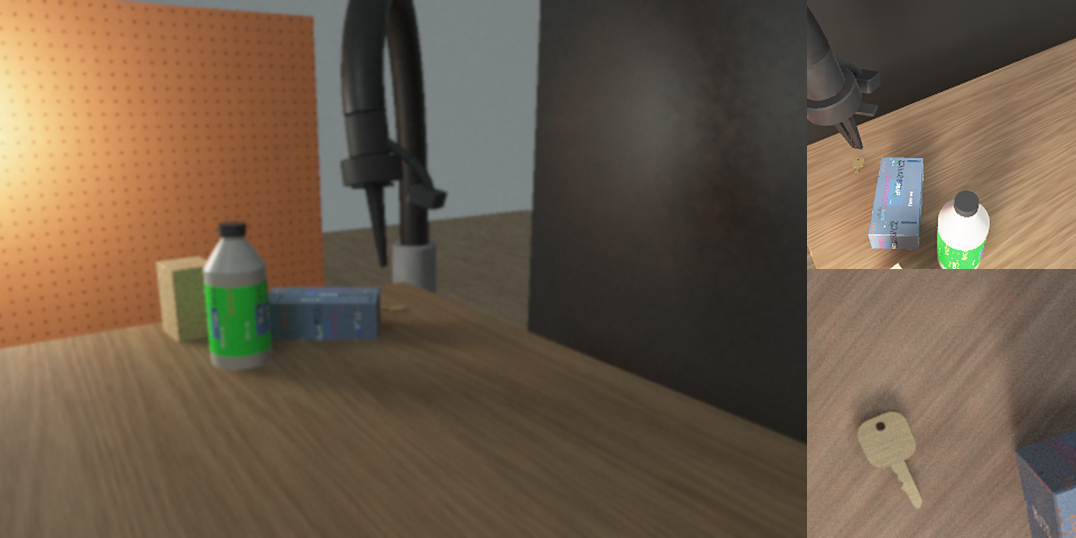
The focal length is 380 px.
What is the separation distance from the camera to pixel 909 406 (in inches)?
6.02

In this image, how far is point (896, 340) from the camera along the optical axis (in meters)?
0.148

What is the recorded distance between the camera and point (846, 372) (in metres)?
0.148

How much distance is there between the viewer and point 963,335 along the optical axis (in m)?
0.150

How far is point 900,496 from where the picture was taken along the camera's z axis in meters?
0.160

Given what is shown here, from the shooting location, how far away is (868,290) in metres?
0.143

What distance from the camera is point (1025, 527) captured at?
16.9 cm

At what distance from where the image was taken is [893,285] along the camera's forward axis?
143mm
